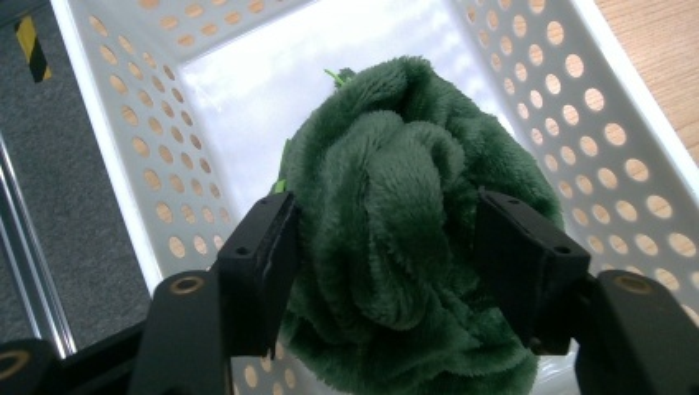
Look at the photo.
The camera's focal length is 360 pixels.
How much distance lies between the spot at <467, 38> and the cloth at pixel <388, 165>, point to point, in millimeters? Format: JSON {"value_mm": 138}
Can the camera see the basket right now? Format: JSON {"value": true}
